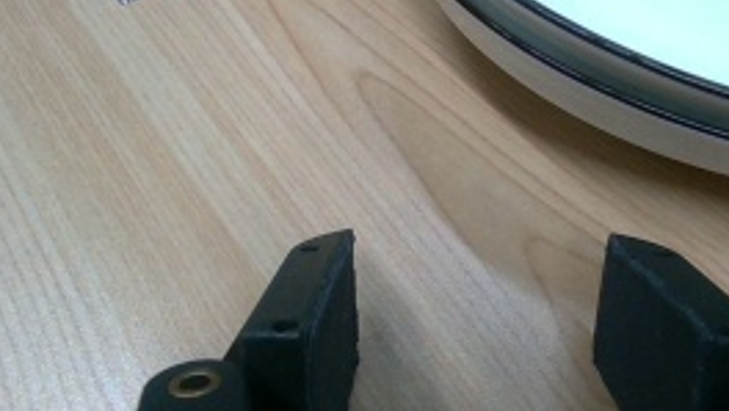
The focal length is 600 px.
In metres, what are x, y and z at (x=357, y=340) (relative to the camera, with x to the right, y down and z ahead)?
(-0.001, 0.025, 0.108)

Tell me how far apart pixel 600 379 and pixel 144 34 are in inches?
5.39

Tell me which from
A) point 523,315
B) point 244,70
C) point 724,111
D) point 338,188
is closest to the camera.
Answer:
point 724,111

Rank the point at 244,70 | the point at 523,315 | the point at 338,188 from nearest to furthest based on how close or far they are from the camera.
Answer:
the point at 523,315 < the point at 338,188 < the point at 244,70

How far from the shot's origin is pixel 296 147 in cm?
13.7

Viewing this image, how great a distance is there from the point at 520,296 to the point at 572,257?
1.4cm

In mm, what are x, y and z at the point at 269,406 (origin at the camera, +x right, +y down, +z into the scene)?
(-11, 24, 69)

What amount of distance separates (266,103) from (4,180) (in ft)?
0.193

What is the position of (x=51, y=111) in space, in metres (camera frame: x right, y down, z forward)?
(-0.073, -0.021, 0.148)

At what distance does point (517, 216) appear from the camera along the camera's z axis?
0.122 metres

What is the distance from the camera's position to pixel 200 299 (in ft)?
0.383

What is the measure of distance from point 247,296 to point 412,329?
3.3cm

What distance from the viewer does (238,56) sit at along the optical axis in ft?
0.510

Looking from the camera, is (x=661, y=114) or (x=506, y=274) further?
(x=506, y=274)

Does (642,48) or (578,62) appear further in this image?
(642,48)

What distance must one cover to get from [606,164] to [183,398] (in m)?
0.101

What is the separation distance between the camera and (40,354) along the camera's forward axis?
0.370 feet

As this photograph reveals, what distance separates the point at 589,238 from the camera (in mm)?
118

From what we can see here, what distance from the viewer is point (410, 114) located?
0.461 feet

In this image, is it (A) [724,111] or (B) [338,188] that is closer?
(A) [724,111]

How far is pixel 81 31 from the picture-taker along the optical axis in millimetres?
164

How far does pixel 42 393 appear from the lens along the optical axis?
108mm

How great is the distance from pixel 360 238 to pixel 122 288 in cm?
4.7
